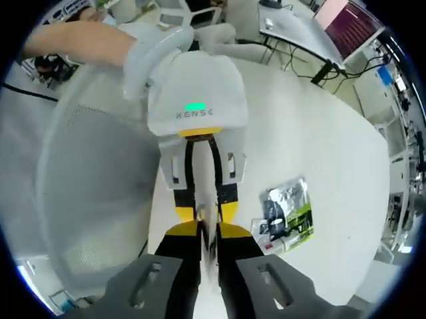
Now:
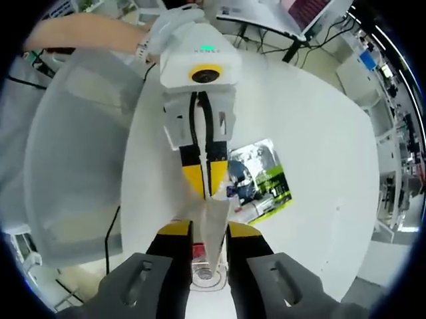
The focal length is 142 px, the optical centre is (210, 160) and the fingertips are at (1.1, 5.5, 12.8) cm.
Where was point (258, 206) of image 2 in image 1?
[286, 243]
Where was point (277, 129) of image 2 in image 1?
[311, 164]
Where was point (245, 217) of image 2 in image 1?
[274, 252]
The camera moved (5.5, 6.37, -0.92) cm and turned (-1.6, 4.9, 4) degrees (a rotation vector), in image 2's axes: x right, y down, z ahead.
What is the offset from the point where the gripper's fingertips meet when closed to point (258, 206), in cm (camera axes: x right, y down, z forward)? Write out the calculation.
Match in image 1: (286, 243)
Lens distortion: too large to triangulate
Estimated depth ≈ 24.0 cm
Right of the camera ≈ 8.8 cm
Down from the camera ≈ 8.6 cm
From the fingertips = (right, down, depth) − fingertips = (8.8, 8.6, 24.0) − (1.1, 5.5, 12.8) = (7.7, 3.1, 11.2) cm
Would closing now pinch that exact spot? no
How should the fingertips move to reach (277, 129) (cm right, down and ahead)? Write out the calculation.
Match in image 1: (311, 164)
Lens distortion: too large to triangulate
Estimated depth ≈ 30.1 cm
Right of the camera ≈ 15.8 cm
Down from the camera ≈ -7.2 cm
From the fingertips = (right, down, depth) − fingertips = (15.8, -7.2, 30.1) − (1.1, 5.5, 12.8) = (14.7, -12.7, 17.3) cm
Would closing now pinch that exact spot? no
